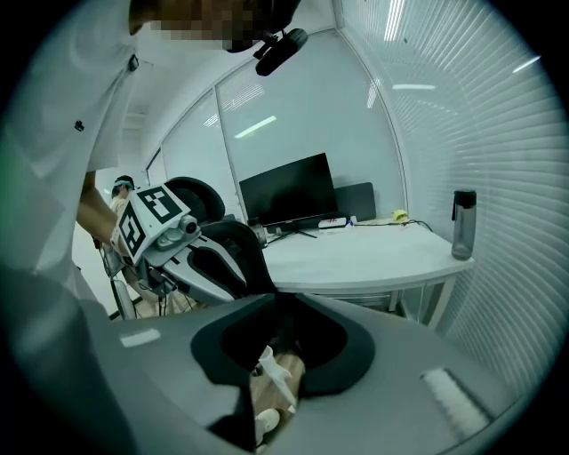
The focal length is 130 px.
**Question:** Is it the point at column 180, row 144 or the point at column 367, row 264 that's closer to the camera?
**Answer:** I'd say the point at column 367, row 264.

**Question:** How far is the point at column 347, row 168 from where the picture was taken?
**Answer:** 78.3 cm from the camera.

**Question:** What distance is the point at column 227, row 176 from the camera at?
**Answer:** 113.8 cm.

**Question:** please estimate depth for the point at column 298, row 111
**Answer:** The depth is 77.3 cm.

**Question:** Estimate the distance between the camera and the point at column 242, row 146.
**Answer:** Maybe 100.6 cm.

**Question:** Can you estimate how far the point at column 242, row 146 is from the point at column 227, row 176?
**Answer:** Looks like 30.5 cm.

